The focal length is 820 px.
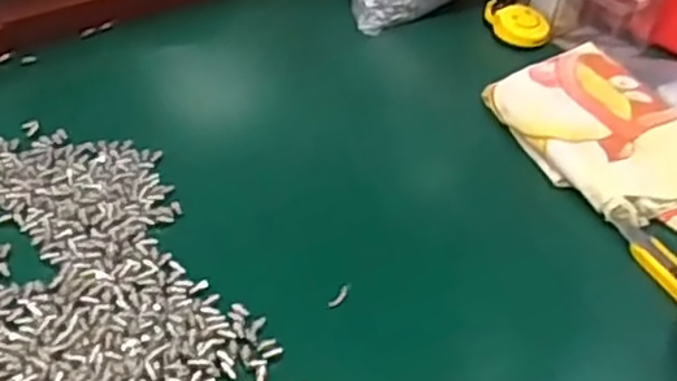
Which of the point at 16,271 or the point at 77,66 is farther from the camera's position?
the point at 77,66

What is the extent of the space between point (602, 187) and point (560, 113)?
0.235 ft

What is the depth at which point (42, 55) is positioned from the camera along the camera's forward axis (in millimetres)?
579

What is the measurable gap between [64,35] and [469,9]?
1.081ft

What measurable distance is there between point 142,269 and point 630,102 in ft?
1.124

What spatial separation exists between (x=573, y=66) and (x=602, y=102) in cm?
4.0

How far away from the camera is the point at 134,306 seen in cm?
40.8

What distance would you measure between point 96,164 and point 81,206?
4.3 centimetres

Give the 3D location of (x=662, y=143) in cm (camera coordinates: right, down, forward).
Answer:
(20.4, -3.0, 53.9)

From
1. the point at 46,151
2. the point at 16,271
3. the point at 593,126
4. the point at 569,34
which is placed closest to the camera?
the point at 16,271

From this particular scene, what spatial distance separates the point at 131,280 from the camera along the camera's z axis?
42.3cm

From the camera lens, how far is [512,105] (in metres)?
0.566

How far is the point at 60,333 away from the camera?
387 millimetres

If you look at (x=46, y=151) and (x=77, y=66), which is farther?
(x=77, y=66)

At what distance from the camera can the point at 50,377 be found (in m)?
0.363

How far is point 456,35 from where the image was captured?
69.8cm

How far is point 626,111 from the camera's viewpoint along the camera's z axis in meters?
0.557

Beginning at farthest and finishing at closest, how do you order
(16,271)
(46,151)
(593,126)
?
(593,126) → (46,151) → (16,271)

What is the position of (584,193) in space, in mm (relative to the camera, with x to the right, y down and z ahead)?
(148, 1, 513)

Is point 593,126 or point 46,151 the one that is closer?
point 46,151

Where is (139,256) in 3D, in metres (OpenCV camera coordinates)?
(-0.106, 0.035, 0.434)

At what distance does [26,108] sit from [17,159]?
0.257 feet

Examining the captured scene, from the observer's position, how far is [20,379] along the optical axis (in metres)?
0.359
